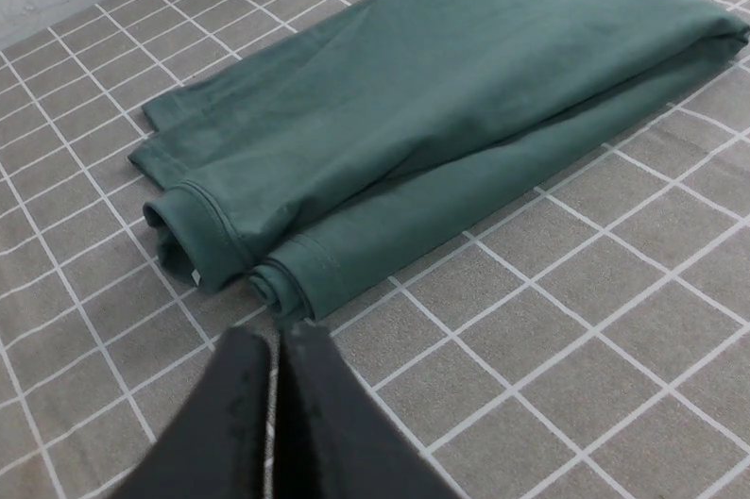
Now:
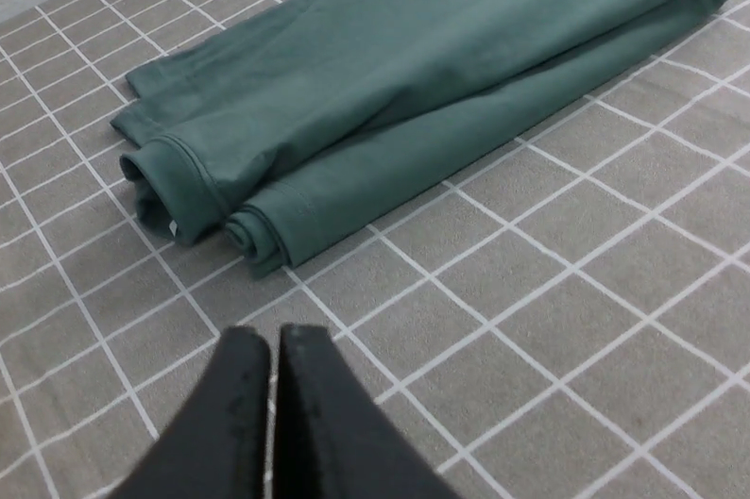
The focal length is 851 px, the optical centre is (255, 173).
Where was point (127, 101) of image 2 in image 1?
[145, 134]
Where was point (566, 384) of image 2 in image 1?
[589, 455]
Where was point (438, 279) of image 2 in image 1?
[461, 338]
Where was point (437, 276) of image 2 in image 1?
[460, 335]
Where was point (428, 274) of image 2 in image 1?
[450, 333]
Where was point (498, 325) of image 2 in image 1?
[521, 390]
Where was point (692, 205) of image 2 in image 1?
[711, 266]
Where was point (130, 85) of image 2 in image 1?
[147, 116]
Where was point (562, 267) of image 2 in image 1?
[583, 329]
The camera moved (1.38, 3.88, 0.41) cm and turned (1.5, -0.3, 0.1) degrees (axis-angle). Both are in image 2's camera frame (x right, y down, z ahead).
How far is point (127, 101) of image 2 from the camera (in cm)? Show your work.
Match in image 1: (145, 134)
Lens distortion: small
Corrected for the turn = (145, 134) rotated by (-1.5, 0.3, -0.1) degrees = (150, 157)
Parallax in y = 157 − 101 = 56 px
Pixels from centre = 157 − 173 = -16 px
Depth = (focal length × move down − pixels from centre × move ahead) ÷ parallax = (851 × 3.88 − (-16) × 0.41) ÷ 56 = (3301.88 − (-6.56)) ÷ 56 = 3308.44 ÷ 56 = 59.1 cm
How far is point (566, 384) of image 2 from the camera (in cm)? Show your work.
Match in image 1: (589, 455)
Lens distortion: small
Corrected for the turn = (589, 455) rotated by (-1.5, 0.3, -0.1) degrees = (598, 480)
Parallax in y = 480 − 384 = 96 px
Pixels from centre = 480 − 173 = 307 px
Depth = (focal length × move down − pixels from centre × move ahead) ÷ parallax = (851 × 3.88 − 307 × 0.41) ÷ 96 = (3301.88 − 125.87) ÷ 96 = 3176.01 ÷ 96 = 33.1 cm
